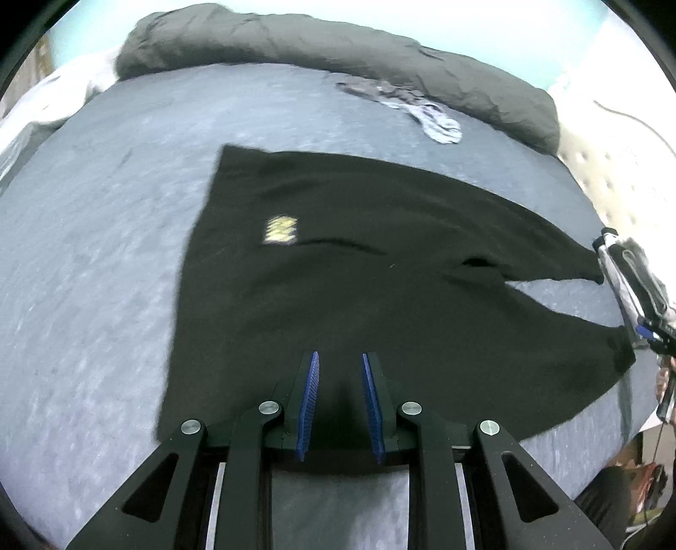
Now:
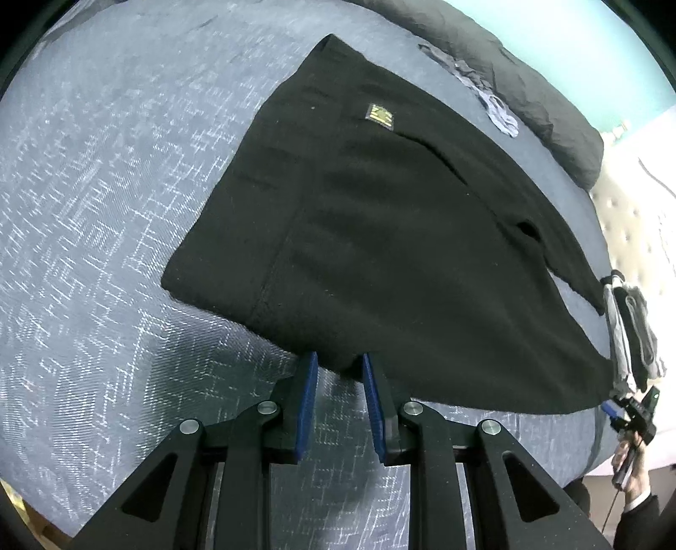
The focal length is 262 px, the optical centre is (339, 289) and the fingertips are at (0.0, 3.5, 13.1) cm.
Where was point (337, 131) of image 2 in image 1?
[243, 272]
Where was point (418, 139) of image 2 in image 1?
[323, 239]
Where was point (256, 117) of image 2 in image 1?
[179, 281]
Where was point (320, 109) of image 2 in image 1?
[226, 249]
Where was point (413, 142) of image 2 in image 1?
[318, 244]
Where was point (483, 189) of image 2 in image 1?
[410, 248]
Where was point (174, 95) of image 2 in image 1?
[116, 273]
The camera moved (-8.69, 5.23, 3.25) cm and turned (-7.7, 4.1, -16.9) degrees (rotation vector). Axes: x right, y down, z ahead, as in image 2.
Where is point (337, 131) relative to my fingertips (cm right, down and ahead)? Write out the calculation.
In image 1: (243, 272)
Lens distortion: noticeable, but triangulation still works here
Corrected for the turn = (243, 272) rotated by (7.7, -4.1, 16.9) degrees = (234, 204)
Shift in x = 234 − 337 = -103 px
Pixels from centre = 234 − 339 = -105 px
Depth = (focal length × move right − pixels from centre × move ahead) / shift = (262 × (-8.69) − (-105) × 3.25) / (-103) = (-2276.78 − (-341.25)) / (-103) = -1935.53 / (-103) = 18.8 cm
Right of the camera ≈ -0.1 cm
Down from the camera ≈ -13.0 cm
From the fingertips = (right, down, depth) − fingertips = (-0.1, -13.0, 18.8) − (0.0, 3.5, 13.1) = (-0.1, -16.5, 5.7) cm
Between the fingers? no
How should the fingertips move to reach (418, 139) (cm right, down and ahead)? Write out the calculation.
In image 1: (323, 239)
Lens distortion: too large to triangulate
Depth ≈ 21.0 cm
Right of the camera ≈ 7.5 cm
Down from the camera ≈ -14.1 cm
From the fingertips = (right, down, depth) − fingertips = (7.5, -14.1, 21.0) − (0.0, 3.5, 13.1) = (7.5, -17.6, 7.9) cm
Between the fingers? no
